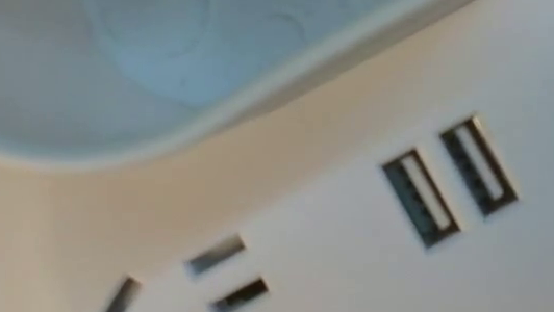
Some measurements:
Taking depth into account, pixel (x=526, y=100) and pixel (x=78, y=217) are 5.7 centimetres apart.
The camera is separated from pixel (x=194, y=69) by 12.0 centimetres.
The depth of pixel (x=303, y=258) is 11.7 centimetres.
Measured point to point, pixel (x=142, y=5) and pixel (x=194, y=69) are 1.0 centimetres apart.
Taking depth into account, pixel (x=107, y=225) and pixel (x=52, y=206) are 0.7 centimetres apart.
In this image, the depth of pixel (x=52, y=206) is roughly 12.0 centimetres.
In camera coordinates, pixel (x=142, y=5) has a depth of 12.0 centimetres.
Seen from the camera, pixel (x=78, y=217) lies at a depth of 12.0 centimetres.
